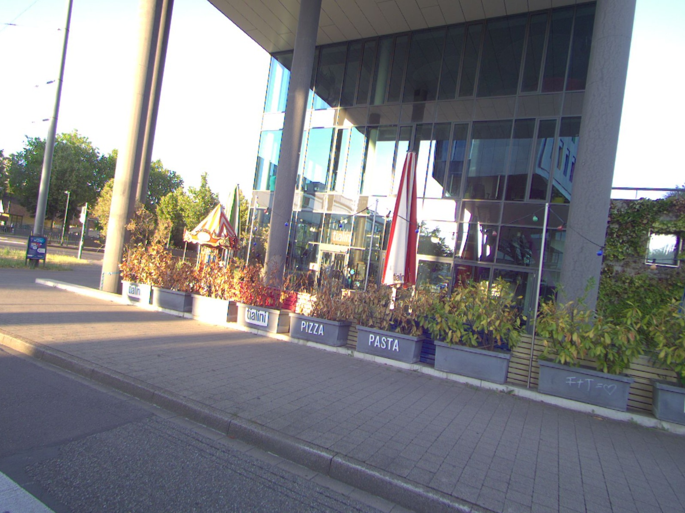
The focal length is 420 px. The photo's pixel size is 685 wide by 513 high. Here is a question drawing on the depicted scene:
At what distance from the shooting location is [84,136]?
6666 cm

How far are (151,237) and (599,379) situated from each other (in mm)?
10943

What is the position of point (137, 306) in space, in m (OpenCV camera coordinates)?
(-4.72, 1.11, 9.43)

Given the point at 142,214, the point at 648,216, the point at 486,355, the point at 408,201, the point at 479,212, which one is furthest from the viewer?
the point at 648,216

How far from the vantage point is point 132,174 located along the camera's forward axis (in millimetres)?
11226

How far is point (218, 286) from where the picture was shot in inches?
324

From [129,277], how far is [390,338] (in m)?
6.61

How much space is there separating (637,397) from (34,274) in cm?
1685

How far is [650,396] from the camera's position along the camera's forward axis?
5.63 m

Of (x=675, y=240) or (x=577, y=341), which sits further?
(x=675, y=240)

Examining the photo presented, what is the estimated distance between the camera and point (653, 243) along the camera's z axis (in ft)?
56.2

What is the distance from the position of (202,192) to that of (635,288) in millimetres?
25822

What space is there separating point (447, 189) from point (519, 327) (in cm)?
988

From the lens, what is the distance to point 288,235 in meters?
12.0

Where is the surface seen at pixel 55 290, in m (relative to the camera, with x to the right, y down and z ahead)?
(-7.45, 0.85, 10.48)

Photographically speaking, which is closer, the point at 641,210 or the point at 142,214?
the point at 142,214

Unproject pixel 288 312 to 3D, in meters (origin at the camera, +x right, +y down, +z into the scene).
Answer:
(-1.01, 1.01, 7.79)

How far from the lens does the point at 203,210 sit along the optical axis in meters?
30.4

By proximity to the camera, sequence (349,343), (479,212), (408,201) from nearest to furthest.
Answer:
(349,343), (408,201), (479,212)

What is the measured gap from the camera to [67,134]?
67.8 meters

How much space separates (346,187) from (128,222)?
28.9ft

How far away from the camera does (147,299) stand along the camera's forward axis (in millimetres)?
9326
